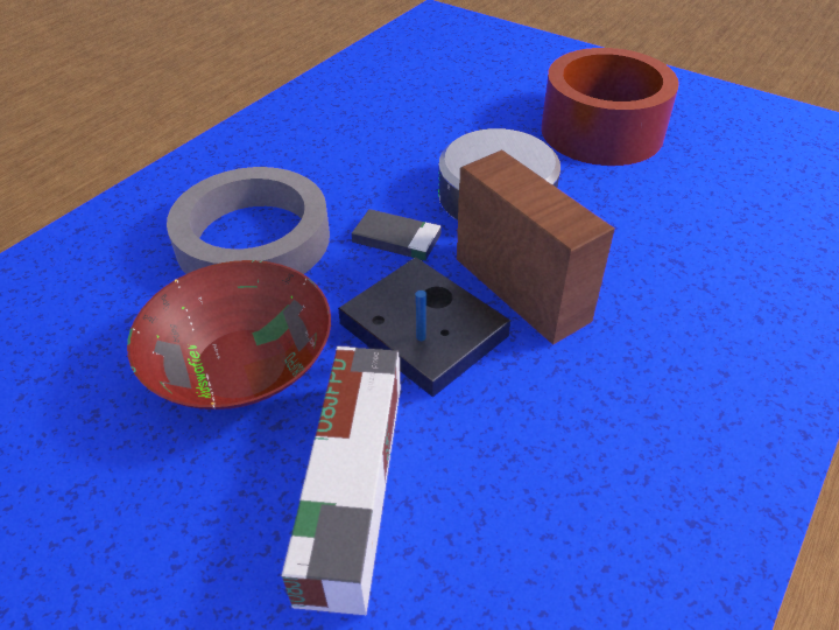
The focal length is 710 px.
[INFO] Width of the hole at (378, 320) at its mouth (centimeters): 0.7
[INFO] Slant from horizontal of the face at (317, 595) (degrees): 90
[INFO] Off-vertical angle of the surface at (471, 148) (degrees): 90
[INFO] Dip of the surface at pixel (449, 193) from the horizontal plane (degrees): 90
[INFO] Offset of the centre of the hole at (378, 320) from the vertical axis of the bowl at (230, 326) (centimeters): 8.2
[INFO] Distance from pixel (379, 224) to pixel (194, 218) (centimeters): 12.5
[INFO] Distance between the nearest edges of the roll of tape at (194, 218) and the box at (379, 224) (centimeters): 1.6
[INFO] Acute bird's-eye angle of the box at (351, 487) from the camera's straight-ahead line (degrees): 6
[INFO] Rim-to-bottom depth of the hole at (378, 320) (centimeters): 0.3
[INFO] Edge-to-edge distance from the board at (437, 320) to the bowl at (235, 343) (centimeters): 1.7
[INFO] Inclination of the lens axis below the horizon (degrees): 46
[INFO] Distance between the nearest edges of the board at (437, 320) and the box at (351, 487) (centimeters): 0.9
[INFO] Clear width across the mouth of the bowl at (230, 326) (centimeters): 10.6
